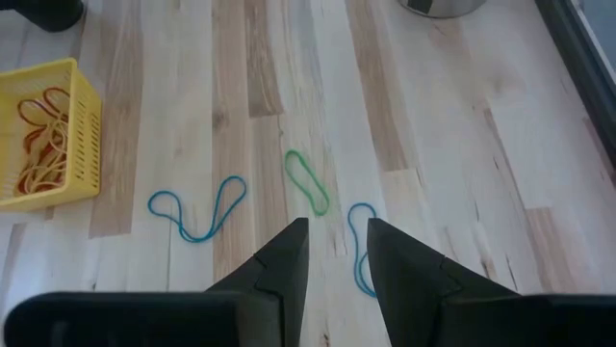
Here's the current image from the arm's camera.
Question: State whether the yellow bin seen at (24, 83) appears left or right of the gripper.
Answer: Left.

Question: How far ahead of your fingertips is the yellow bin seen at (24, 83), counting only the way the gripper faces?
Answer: 10.1 in.

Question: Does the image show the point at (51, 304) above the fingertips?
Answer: No.

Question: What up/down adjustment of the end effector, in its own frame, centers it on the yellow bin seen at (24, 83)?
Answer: 1.2 in up.

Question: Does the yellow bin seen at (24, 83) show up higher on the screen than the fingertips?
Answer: Yes.

